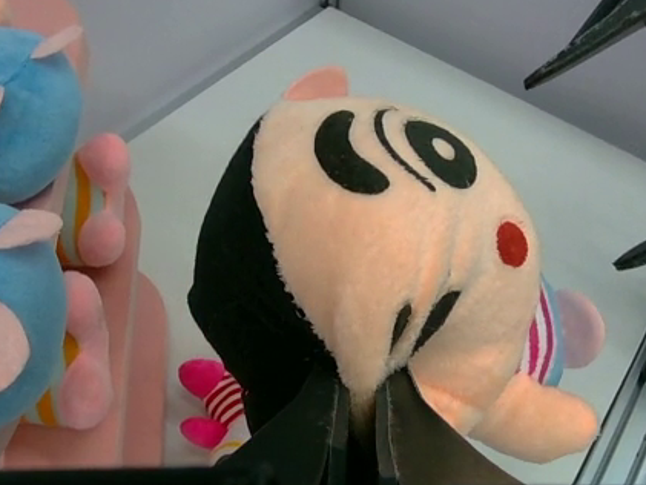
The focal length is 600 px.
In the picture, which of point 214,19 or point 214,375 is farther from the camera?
point 214,19

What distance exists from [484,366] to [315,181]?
61 mm

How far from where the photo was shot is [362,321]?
0.378ft

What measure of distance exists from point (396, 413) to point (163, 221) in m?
0.707

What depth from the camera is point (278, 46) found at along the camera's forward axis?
1018 millimetres

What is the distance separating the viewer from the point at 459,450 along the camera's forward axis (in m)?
0.081

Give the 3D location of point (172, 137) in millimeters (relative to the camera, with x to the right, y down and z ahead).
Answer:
(-210, -146, 867)

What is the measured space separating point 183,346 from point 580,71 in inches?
28.13

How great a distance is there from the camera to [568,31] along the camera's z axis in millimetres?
892

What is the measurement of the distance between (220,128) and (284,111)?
760 mm

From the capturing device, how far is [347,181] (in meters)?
0.125

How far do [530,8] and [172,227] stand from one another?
0.620 metres

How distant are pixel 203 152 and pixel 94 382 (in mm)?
518

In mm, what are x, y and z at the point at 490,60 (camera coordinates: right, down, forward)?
(279, -302, 1005)

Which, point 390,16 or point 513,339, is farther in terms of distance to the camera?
point 390,16

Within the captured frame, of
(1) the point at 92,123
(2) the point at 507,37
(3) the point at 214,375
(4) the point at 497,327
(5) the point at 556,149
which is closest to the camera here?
(4) the point at 497,327

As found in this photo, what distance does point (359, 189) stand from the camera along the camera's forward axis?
0.124m

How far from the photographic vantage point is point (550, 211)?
813 mm

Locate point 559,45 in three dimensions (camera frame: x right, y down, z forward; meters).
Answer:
(0.361, -0.301, 0.915)

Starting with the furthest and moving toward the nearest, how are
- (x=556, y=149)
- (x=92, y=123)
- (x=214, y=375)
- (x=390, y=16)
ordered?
(x=390, y=16) > (x=556, y=149) > (x=92, y=123) > (x=214, y=375)

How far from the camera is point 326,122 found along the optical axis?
0.455 ft

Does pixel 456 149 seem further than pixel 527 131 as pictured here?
No

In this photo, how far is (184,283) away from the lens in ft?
2.334
